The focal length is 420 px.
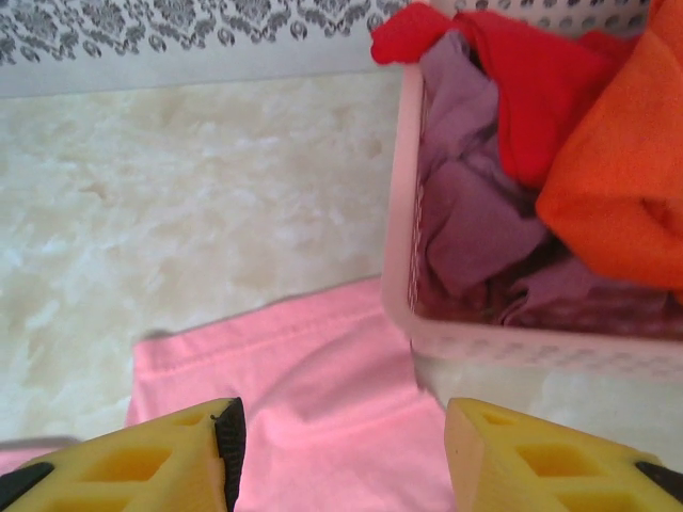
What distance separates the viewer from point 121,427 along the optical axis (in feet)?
0.81

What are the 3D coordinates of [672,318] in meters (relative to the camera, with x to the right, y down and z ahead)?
(0.163, 0.029, 0.205)

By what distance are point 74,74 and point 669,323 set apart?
0.48 meters

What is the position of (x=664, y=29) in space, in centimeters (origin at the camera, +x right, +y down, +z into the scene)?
(12.4, -8.9, 16.0)

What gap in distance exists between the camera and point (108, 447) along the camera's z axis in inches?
2.72

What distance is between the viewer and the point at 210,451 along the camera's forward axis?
0.240ft

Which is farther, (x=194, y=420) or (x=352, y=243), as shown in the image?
(x=352, y=243)

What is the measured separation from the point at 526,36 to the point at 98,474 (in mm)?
224

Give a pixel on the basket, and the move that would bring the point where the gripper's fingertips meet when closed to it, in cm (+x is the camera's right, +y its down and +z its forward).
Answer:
(397,245), offset (2.4, -4.2, 9.0)

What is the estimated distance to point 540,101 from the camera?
0.18 metres

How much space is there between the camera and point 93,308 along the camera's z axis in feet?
0.94

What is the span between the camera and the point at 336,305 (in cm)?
26.4

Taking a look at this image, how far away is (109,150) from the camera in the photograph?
13.88 inches

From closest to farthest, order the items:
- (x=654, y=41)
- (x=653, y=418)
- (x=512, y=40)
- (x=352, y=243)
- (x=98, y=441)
(x=98, y=441) < (x=654, y=41) < (x=512, y=40) < (x=653, y=418) < (x=352, y=243)

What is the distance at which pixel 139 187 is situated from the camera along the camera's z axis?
330 millimetres

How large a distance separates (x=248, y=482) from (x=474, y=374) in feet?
0.45

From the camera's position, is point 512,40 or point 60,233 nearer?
point 512,40

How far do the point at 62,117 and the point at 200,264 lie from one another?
0.23 m
